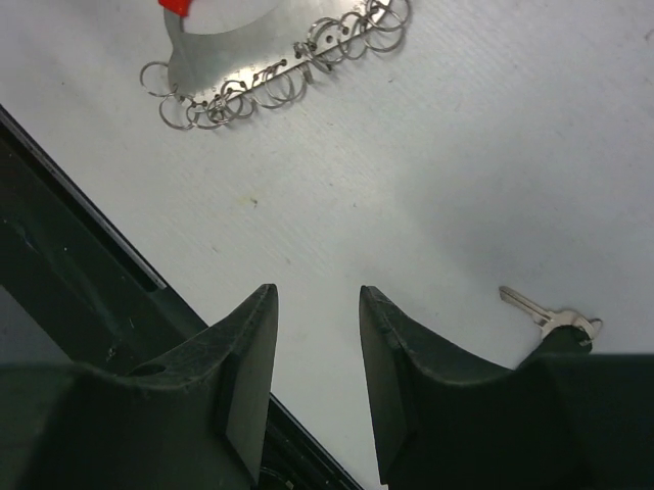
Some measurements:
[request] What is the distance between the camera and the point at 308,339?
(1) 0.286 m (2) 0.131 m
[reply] (1) 0.286 m
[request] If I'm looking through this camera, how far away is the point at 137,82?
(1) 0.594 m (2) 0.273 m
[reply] (2) 0.273 m
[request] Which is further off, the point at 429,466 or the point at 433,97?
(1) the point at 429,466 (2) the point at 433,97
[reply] (2) the point at 433,97
